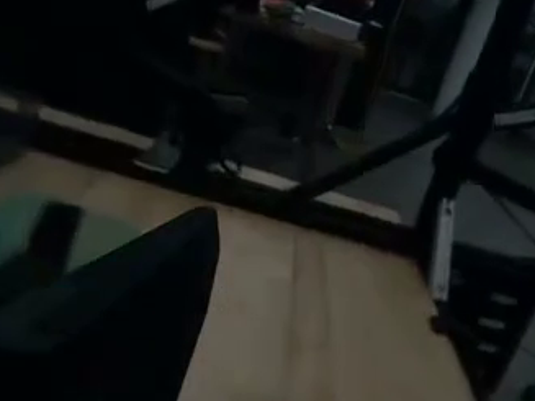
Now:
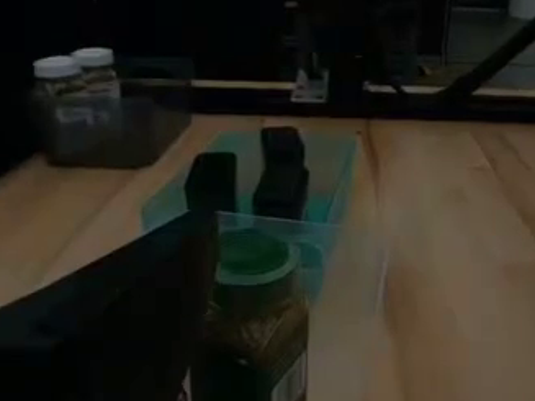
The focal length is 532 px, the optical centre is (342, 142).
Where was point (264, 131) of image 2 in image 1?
[48, 208]
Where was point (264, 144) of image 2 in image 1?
[40, 221]
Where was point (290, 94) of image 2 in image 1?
[138, 154]
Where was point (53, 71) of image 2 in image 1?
out of view
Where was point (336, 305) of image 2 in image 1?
out of view
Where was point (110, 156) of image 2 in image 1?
out of view
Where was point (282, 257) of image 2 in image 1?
out of view
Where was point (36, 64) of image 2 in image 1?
out of view
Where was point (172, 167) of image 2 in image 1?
out of view
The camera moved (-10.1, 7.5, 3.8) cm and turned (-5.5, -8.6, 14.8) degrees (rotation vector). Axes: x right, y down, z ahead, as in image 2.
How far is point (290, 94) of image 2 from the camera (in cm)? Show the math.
In image 1: (138, 154)
Lens distortion: small
Without the rotation = (138, 154) rotated by (5.5, 8.6, -14.8) degrees = (228, 143)
Disparity in x = 228 - 290 = -62 px
Pixels from centre = 228 - 342 = -114 px
Depth = (focal length * move right - pixels from centre * move ahead) / disparity = (532 * (-10.1) - (-114) * 3.8) / (-62) = (-5373.2 - (-433.2)) / (-62) = -4940 / (-62) = 79.7 cm
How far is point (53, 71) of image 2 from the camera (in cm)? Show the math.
In image 1: out of view, so can't triangulate
Estimated depth ~ 55.1 cm
